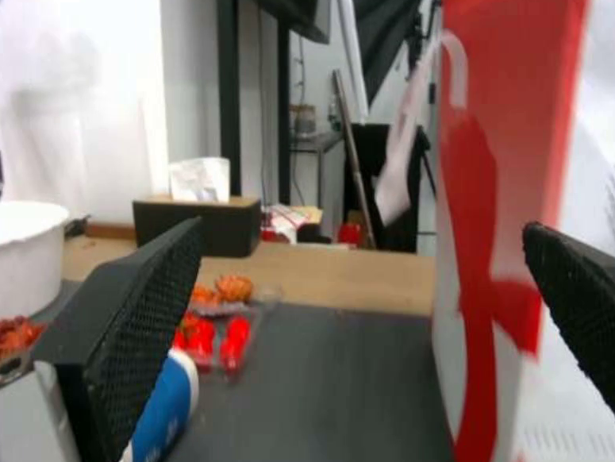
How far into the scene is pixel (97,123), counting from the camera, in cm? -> 82.1 cm.
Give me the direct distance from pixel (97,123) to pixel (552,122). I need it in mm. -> 870 mm.
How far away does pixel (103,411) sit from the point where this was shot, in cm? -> 7.3 cm.
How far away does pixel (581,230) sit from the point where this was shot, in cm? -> 16.3 cm.
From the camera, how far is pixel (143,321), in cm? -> 8.6 cm.
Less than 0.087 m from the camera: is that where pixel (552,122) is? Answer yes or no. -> No.
